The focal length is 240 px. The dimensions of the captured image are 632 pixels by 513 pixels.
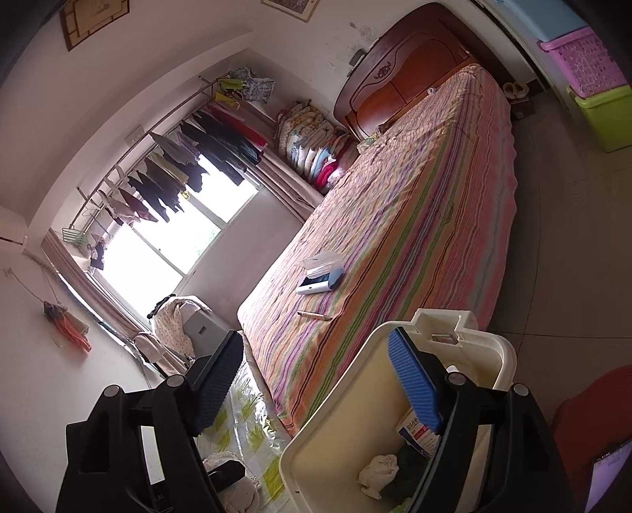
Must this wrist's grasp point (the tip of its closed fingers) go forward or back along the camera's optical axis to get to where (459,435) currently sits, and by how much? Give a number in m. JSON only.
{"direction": "back", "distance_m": 0.085}

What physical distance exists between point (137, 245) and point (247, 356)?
261.7cm

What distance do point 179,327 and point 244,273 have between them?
106.2cm

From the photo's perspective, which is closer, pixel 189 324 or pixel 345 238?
pixel 345 238

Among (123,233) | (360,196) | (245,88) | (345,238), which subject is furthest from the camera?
(123,233)

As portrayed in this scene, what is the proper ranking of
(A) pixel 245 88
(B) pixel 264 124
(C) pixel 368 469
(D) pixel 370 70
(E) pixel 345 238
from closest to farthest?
(C) pixel 368 469
(E) pixel 345 238
(D) pixel 370 70
(A) pixel 245 88
(B) pixel 264 124

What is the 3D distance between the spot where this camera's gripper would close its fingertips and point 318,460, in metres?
0.205

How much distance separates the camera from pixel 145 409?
0.169 feet

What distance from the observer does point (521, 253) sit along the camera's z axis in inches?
23.40

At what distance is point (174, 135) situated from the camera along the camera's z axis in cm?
207.1

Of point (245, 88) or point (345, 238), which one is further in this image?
point (245, 88)

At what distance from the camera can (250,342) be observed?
80.2 cm

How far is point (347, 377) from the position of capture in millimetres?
250

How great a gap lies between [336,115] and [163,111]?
1.999 meters

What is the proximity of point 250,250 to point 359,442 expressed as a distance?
9.105 feet

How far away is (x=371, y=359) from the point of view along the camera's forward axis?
0.847 feet

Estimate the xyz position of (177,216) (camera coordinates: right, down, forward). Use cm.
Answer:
(-169.6, -63.9, 259.6)

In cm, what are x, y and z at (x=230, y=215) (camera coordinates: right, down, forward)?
(-108.3, -67.0, 288.3)

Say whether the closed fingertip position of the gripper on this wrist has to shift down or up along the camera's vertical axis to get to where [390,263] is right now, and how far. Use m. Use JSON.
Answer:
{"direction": "up", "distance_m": 0.046}

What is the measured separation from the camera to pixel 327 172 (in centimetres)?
254.8

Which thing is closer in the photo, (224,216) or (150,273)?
(150,273)

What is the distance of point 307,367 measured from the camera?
0.359 metres

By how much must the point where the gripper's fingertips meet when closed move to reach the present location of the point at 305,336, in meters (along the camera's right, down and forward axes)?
(-0.020, 0.083, 0.292)

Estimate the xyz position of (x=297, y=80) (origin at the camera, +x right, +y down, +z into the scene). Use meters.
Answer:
(-0.209, -2.094, 2.097)

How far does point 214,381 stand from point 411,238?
43.5 centimetres

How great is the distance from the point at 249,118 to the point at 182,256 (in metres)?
2.043

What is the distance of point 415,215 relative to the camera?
453 mm
